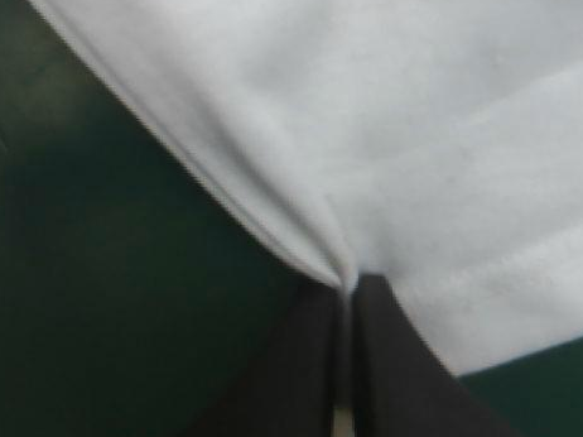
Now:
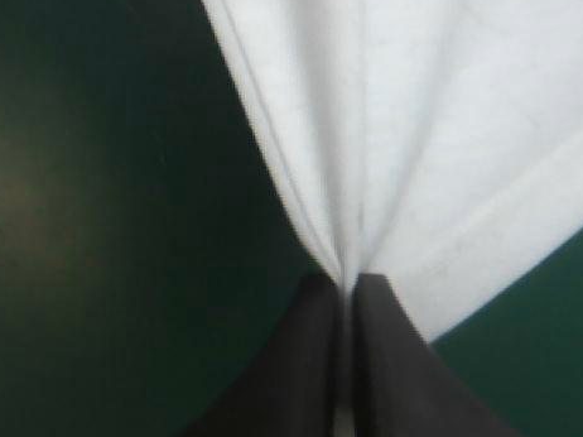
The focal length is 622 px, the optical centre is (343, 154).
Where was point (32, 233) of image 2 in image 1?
out of view
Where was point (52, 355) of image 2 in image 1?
out of view
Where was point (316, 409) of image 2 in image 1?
on the gripper
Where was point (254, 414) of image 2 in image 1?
on the gripper
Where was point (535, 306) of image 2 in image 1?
out of view
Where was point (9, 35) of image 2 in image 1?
out of view
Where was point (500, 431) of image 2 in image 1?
on the gripper
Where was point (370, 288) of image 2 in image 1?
on the gripper
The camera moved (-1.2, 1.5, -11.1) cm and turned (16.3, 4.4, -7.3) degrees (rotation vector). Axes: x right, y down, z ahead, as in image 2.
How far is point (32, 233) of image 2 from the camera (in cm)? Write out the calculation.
Same point in image 1: out of view, so can't triangulate
Estimated depth ≈ 19.1 cm
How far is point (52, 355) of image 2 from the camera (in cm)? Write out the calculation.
Same point in image 1: out of view, so can't triangulate
Estimated depth ≈ 19.8 cm
